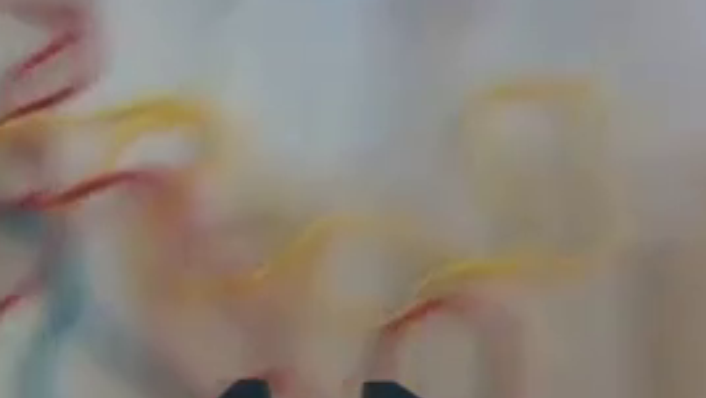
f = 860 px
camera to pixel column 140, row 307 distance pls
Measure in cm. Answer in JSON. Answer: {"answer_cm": 23.4}
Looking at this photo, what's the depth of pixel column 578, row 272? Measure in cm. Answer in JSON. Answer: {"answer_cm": 26.1}
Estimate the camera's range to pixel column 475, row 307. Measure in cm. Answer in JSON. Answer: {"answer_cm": 25.0}
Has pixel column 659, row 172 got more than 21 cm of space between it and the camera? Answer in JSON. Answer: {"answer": true}
